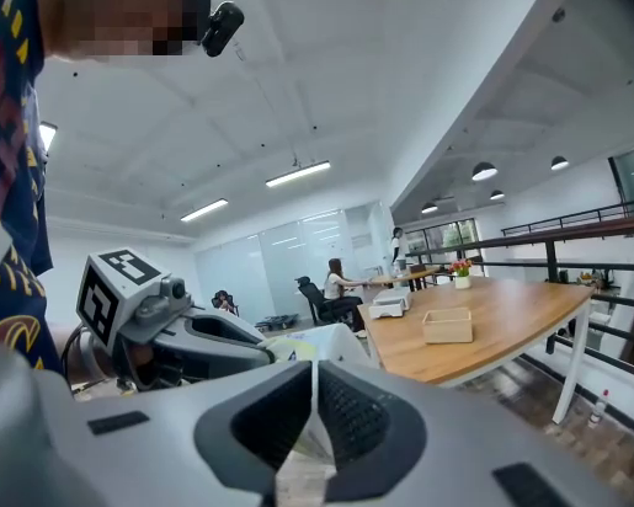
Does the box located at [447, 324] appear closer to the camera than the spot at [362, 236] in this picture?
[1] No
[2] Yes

2

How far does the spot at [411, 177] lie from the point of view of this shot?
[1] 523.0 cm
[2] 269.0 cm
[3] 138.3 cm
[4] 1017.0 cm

2

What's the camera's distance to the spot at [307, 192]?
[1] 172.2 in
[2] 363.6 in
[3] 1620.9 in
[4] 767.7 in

1

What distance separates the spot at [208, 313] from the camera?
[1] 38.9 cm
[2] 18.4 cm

2

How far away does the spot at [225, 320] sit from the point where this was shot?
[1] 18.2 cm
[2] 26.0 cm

1

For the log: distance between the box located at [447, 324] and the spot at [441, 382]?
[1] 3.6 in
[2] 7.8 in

2

